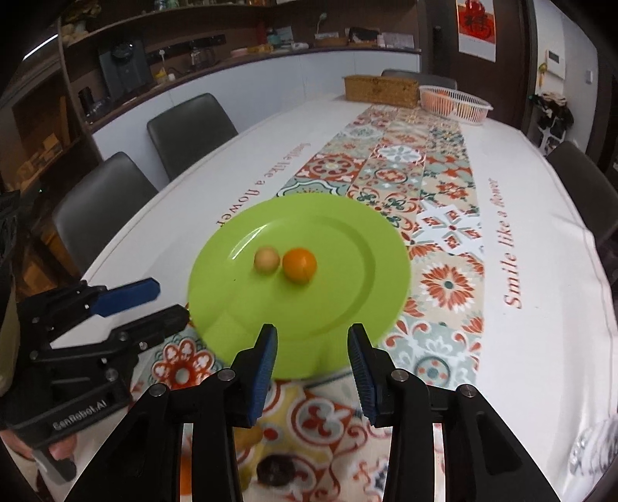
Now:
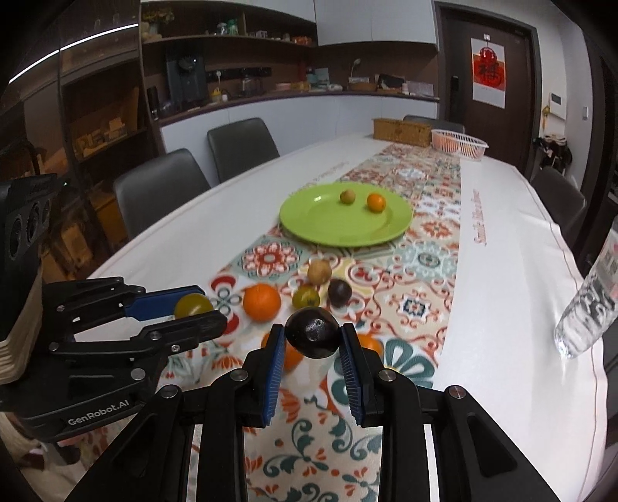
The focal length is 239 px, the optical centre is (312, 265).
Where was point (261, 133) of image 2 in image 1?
[211, 111]
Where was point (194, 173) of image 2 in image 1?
[134, 179]
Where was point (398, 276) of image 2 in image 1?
hidden
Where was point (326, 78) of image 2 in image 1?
[290, 37]
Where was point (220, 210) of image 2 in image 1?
[137, 259]
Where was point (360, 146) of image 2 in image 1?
[330, 114]
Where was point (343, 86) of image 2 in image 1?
[309, 44]
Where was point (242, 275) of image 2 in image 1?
hidden
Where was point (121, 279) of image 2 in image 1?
moved
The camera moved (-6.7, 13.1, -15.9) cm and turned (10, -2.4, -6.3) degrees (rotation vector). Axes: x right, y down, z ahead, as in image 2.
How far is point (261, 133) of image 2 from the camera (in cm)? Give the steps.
Same point in image 1: (211, 111)
Lens distortion: too large to triangulate
Depth ≈ 111.7 cm
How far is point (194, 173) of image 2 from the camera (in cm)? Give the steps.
Same point in image 1: (134, 179)
Lens distortion: too large to triangulate
Depth ≈ 82.9 cm
